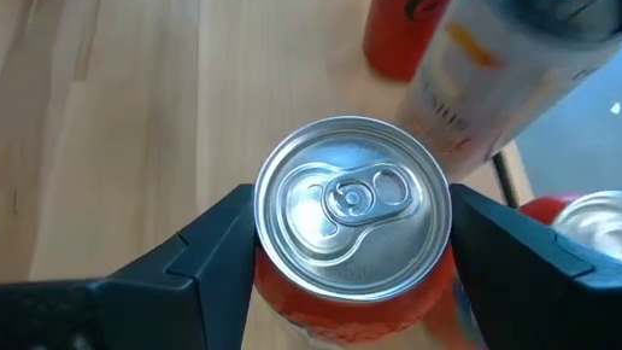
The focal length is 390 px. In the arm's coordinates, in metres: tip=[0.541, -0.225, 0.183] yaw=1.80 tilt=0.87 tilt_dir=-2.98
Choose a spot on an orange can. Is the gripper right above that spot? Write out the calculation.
Orange can: pixel (354, 232)
Spot straight below the gripper: (361, 199)
Error right in the picture ≈ -0.004 m
Error up in the picture ≈ -0.011 m
Picture right, in the arm's axes = (cos(yaw), sin(yaw)) = (cos(1.80), sin(1.80)) = (-0.227, 0.974)
Picture up, in the arm's axes = (-sin(yaw), cos(yaw)) = (-0.974, -0.227)
Move = error right * picture right + error up * picture up = -0.004 * (-0.227, 0.974) + (-0.011) * (-0.974, -0.227) = (0.012, -0.001) m
New position = tip + move = (0.541, -0.225) + (0.012, -0.001) = (0.553, -0.226) m
Distance to move = sqrt(0.012^2 + (-0.001)^2) = 0.012 m
Lined up (within 0.02 m)? 0.012 < 0.02, so yes
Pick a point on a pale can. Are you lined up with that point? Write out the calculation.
Pale can: pixel (509, 36)
Spot straight below the gripper: (361, 199)
Error right in the picture ≈ 0.045 m
Error up in the picture ≈ 0.048 m
Picture right, in the arm's axes = (cos(yaw), sin(yaw)) = (cos(1.80), sin(1.80)) = (-0.227, 0.974)
Picture up, in the arm's axes = (-sin(yaw), cos(yaw)) = (-0.974, -0.227)
Move = error right * picture right + error up * picture up = 0.045 * (-0.227, 0.974) + 0.048 * (-0.974, -0.227) = (-0.057, 0.033) m
New position = tip + move = (0.541, -0.225) + (-0.057, 0.033) = (0.484, -0.192) m
Distance to move = sqrt((-0.057)^2 + 0.033^2) = 0.066 m
Lined up (within 0.02 m)? 0.066 >= 0.02, so no
